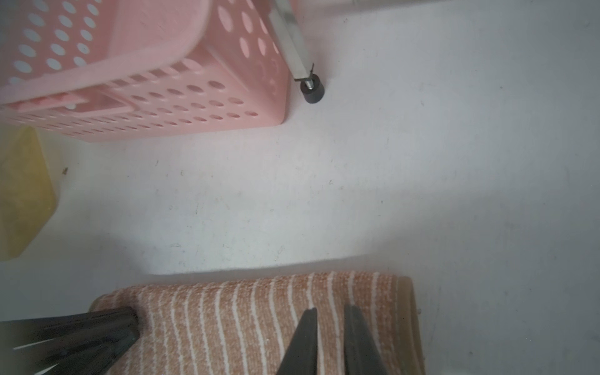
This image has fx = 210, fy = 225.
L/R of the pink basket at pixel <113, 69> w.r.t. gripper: left
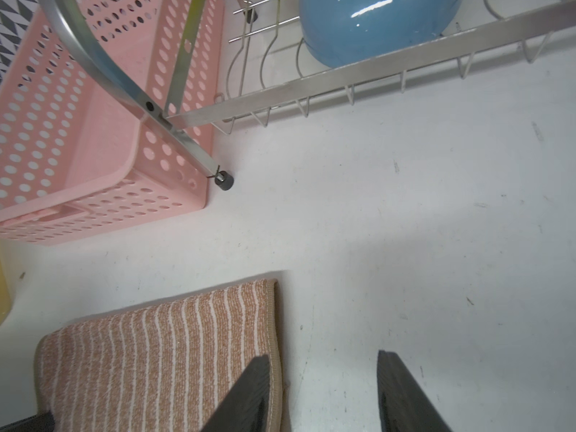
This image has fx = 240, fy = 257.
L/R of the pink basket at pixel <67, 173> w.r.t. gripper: left
